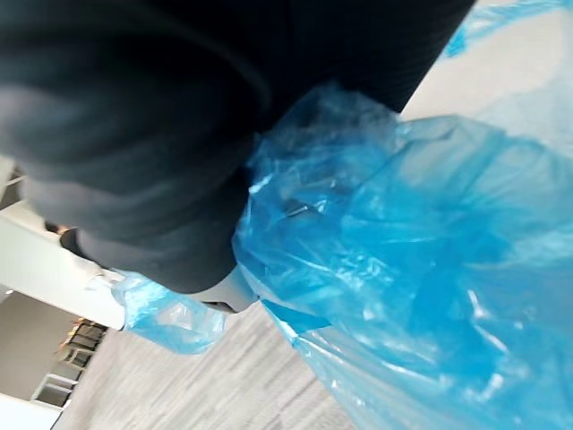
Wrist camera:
Pixel (228, 223) or pixel (493, 405): which one is farther away from the camera? Answer in a sentence. -> It's pixel (493, 405).
Distance of pixel (493, 405) relative to pixel (181, 170)? Tell me briefly. -> Roughly 0.129 m.
How far apart are pixel (320, 59) and pixel (475, 411) in real space, point to point? Tell me briefly. -> Roughly 0.131 m.
Need to know if pixel (107, 257) is further from the camera than pixel (475, 411). -> no
So how far away from us is pixel (320, 59) in this picture? Tell me briefly. -> About 0.076 m.
In the actual world, pixel (107, 257) is how far from pixel (435, 35)? Tell me briefly. -> Roughly 0.113 m in a straight line.
What's the depth to pixel (435, 35)? Tell me briefly. -> Around 0.079 m.
How far from the camera would you say pixel (181, 170) is? Tell me briefly. -> Roughly 0.059 m from the viewpoint.
